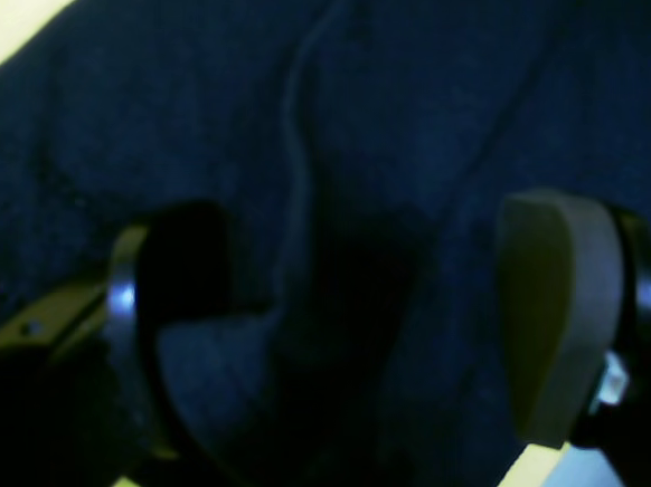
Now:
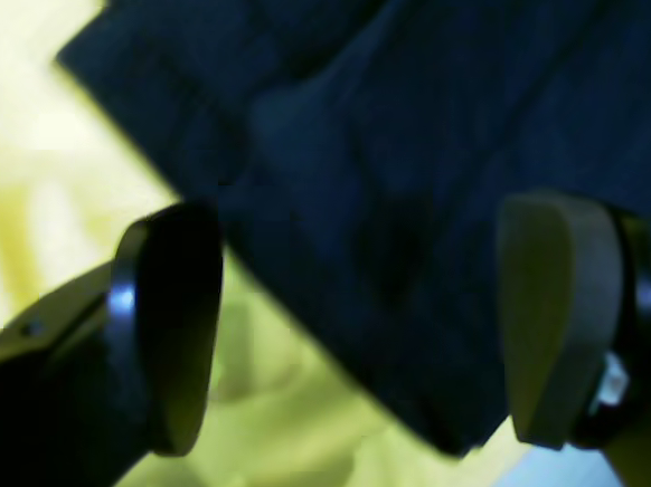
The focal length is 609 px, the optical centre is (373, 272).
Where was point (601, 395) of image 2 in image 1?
on the gripper
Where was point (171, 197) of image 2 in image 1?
hidden
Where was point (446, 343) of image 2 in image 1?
[369, 480]
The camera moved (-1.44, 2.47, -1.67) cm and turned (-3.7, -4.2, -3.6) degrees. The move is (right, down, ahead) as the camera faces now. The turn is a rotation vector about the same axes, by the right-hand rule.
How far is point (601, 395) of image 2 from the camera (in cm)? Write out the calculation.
In image 1: it moves with the camera, so can't triangulate
Estimated depth ≈ 8.7 cm
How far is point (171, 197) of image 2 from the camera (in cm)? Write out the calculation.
In image 1: hidden, so can't triangulate
Estimated depth ≈ 14.1 cm
